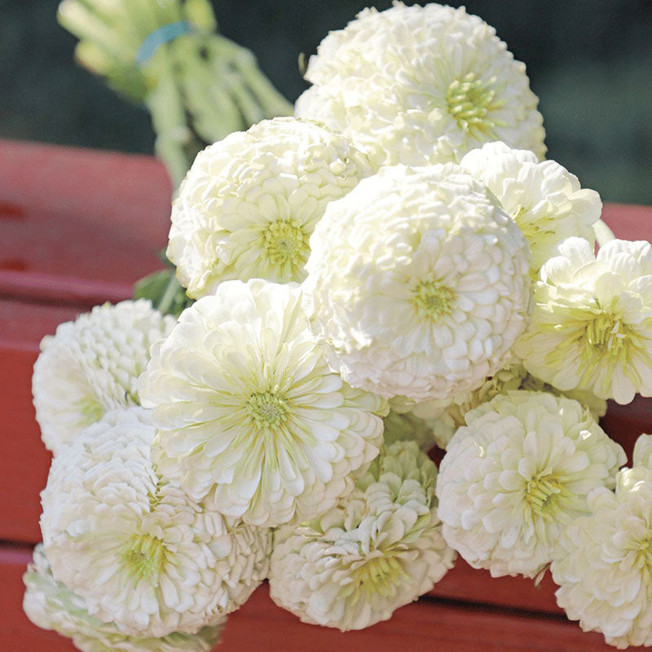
What's the actual width across the white zinnia flower @ <257, 408>? Report lengths in cm. Use a full sentence. -> The breadth of the white zinnia flower @ <257, 408> is about 8 cm.
With the gripper opened to 4 cm, will the green flower center @ <473, 103> fit between the fingers? Return a boolean. -> True
For the green flower center @ <473, 103> and the white zinnia flower @ <257, 408>, whose distance to the camera is larger? Use a full sentence. -> Of the green flower center @ <473, 103> and the white zinnia flower @ <257, 408>, the one with the larger depth is the green flower center.
